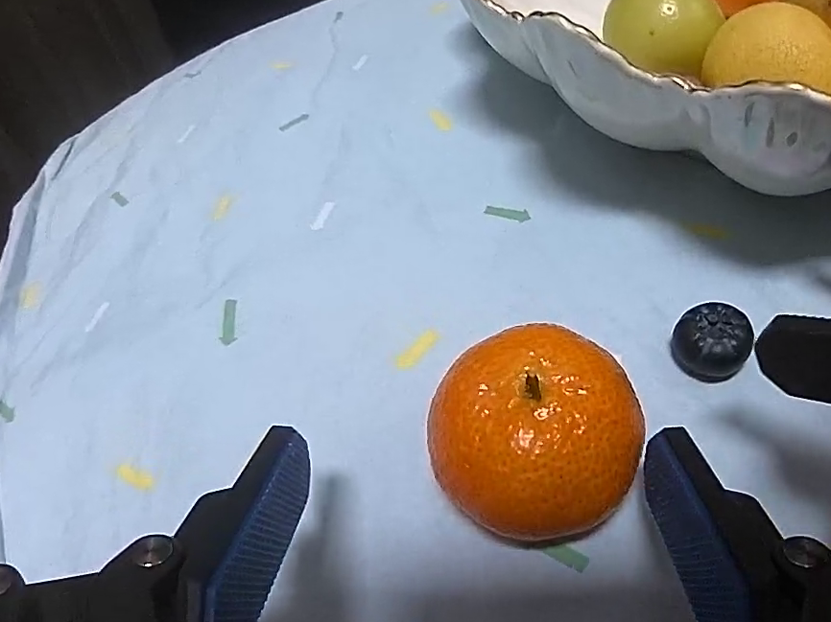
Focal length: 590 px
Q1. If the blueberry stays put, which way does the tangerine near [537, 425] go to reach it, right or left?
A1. right

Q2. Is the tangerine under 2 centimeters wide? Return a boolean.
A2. False

